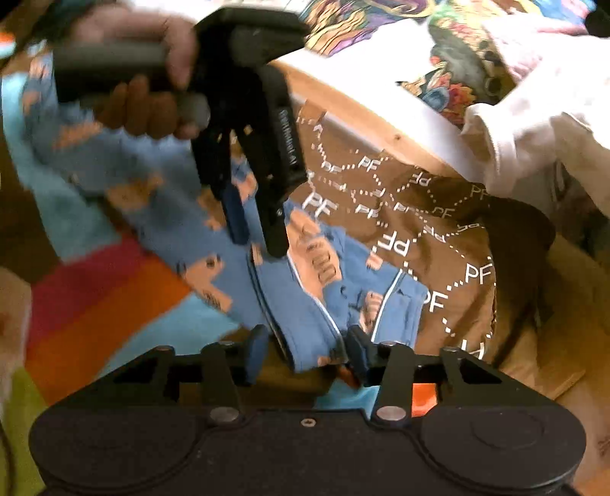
What's the z-distance of the surface at (400,199) from the camera?
A. 418 millimeters
B. 257 millimeters
C. 680 millimeters
D. 158 millimeters
Answer: A.
distance from camera to the surface at (182,263)?
A. 206 millimeters
B. 406 millimeters
C. 801 millimeters
Answer: A.
Is the surface at (276,451) or is the surface at (410,309) the farther one from the camera?
A. the surface at (276,451)
B. the surface at (410,309)
Answer: B.
How far away does the surface at (289,31) sit from the point where this was shot?
A. 75 millimeters
B. 39 millimeters
C. 146 millimeters
D. 285 millimeters
Answer: C.
Estimate the distance between the camera and the surface at (86,308).
A. 888 millimeters
B. 137 millimeters
C. 256 millimeters
D. 477 millimeters
Answer: B.
So how far away from us is the surface at (444,345) in this picture?
A. 918 millimeters
B. 441 millimeters
C. 212 millimeters
Answer: C.
